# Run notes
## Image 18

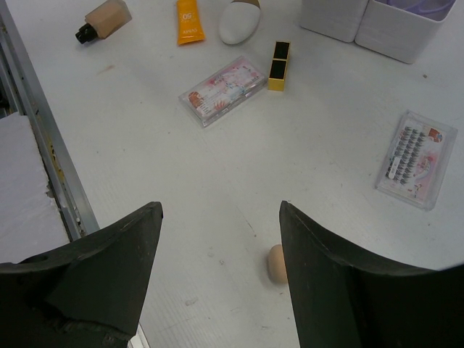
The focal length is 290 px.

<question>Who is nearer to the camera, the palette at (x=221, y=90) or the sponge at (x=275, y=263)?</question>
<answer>The sponge.</answer>
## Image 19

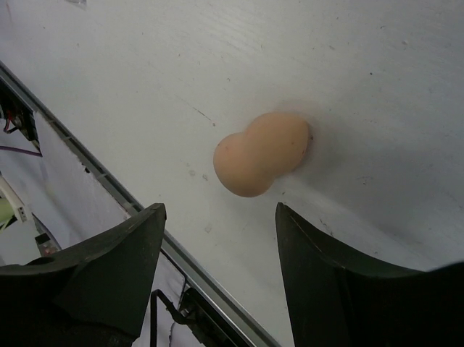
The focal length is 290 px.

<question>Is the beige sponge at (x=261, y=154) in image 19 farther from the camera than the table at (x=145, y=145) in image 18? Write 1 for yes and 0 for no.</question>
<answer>0</answer>
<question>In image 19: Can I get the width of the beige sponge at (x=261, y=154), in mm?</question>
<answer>31 millimetres.</answer>
